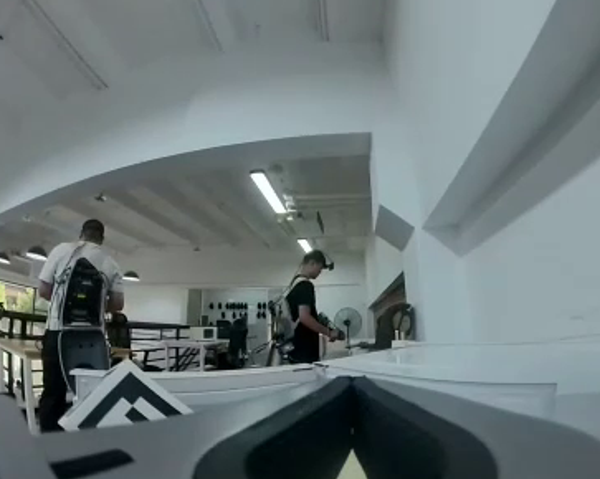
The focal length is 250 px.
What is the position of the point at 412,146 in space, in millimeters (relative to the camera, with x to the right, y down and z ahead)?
(531, -467, 1099)

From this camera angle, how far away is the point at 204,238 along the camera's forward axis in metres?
5.696

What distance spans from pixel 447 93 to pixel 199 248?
597.1 centimetres

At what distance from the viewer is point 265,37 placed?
1854 millimetres

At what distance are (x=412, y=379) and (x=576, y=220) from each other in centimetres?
48.8

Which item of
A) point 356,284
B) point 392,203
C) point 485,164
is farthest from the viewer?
point 356,284

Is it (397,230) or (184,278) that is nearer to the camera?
(397,230)

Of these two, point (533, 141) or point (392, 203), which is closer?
point (533, 141)

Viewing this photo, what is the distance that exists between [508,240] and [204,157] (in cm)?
178.7

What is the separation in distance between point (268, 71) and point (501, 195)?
1774 millimetres

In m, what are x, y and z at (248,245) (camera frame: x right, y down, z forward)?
(-1.154, 0.124, 5.669)

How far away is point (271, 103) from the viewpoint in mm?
1588

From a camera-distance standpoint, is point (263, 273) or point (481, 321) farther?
point (263, 273)

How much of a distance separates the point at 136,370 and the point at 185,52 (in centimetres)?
287.5

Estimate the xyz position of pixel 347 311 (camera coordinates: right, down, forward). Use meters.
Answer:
(0.974, 1.505, 4.987)

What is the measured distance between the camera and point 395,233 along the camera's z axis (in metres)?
1.255

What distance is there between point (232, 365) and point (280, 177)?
10.293ft

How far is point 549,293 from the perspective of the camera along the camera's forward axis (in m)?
0.399

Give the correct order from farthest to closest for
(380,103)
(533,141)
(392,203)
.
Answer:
(380,103) → (392,203) → (533,141)

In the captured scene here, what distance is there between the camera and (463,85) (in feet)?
1.699

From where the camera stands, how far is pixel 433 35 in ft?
2.135

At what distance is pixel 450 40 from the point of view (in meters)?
0.543

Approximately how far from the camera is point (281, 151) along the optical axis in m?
1.602
